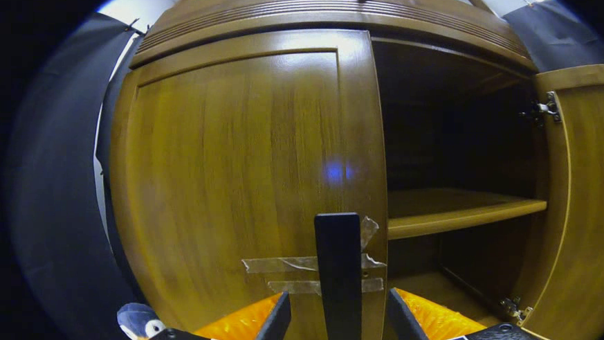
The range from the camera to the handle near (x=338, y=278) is thirteen centimetres.
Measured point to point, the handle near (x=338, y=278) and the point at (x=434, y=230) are ten centimetres apart.
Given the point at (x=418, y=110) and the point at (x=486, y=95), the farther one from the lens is the point at (x=418, y=110).
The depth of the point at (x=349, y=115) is sixteen centimetres.
